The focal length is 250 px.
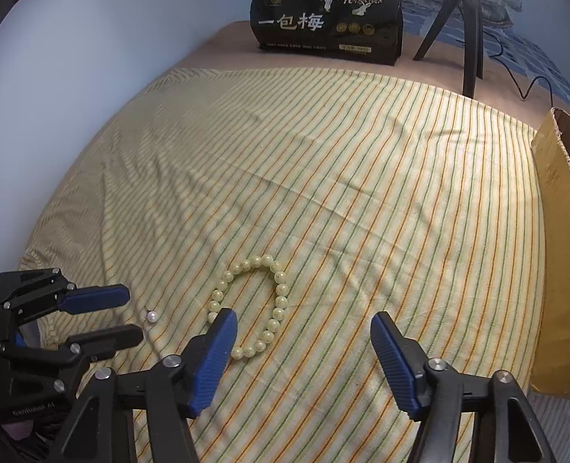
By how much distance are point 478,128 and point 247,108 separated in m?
0.254

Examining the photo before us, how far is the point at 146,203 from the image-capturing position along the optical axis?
0.726 feet

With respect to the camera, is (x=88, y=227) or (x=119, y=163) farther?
(x=119, y=163)

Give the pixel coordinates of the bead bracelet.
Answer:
[253,305]

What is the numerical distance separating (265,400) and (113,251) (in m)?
0.192

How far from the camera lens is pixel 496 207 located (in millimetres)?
145

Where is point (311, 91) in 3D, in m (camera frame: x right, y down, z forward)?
(0.027, -0.159, 0.254)

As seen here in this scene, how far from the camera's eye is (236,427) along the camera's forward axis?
0.116 meters

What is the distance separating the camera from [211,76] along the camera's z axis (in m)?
0.327

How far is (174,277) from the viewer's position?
176 mm

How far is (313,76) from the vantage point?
0.890 ft

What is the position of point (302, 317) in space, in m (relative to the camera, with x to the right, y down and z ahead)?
(0.010, 0.051, 0.142)

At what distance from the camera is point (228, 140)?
235 millimetres

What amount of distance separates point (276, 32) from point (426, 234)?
0.376 m

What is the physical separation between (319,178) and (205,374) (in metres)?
0.155

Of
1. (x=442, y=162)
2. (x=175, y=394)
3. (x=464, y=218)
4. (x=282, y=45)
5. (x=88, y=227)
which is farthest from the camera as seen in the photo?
(x=282, y=45)

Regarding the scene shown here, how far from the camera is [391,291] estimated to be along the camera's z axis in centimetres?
13.8

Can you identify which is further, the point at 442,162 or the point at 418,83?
the point at 418,83
